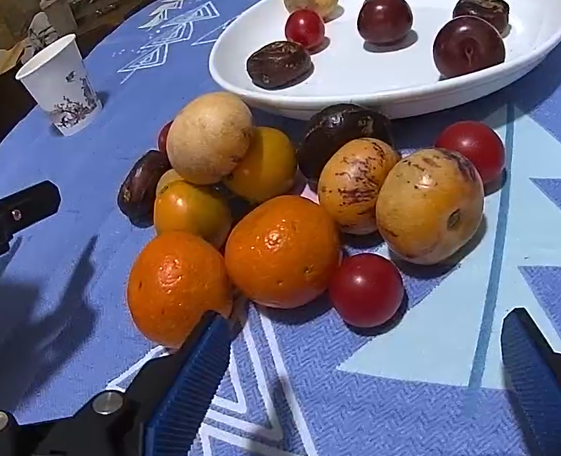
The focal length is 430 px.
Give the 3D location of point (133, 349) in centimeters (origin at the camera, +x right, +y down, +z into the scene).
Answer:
(-7.2, 5.8, 19.5)

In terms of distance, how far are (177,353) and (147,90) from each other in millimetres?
353

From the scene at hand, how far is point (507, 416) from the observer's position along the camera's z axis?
0.117 m

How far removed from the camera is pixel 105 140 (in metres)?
0.353

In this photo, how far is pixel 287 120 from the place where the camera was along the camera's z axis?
0.269m

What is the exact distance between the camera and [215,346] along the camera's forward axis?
11.2cm

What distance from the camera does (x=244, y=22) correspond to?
334 mm

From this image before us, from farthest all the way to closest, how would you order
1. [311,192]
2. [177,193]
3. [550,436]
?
[311,192] > [177,193] > [550,436]

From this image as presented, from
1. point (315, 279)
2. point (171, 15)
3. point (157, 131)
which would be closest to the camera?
point (315, 279)

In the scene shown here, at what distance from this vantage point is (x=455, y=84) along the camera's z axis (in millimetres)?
178

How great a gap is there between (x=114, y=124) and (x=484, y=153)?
1.055 feet

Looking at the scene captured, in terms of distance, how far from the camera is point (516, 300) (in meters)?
0.142

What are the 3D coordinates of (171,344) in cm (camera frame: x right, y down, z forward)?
(-4.5, 4.7, 16.7)

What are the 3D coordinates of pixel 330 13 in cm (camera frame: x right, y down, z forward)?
(3.7, -18.3, 33.7)

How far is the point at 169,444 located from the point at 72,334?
0.541 ft

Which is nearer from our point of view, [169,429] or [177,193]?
[169,429]

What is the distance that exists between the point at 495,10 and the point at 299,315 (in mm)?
230

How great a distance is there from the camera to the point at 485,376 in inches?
5.09

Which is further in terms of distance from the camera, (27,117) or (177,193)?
(27,117)

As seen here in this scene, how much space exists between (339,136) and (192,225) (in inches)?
3.01

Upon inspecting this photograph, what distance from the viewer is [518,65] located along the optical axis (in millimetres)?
175

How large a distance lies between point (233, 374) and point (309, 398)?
0.034 meters

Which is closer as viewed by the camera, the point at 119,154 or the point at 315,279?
the point at 315,279
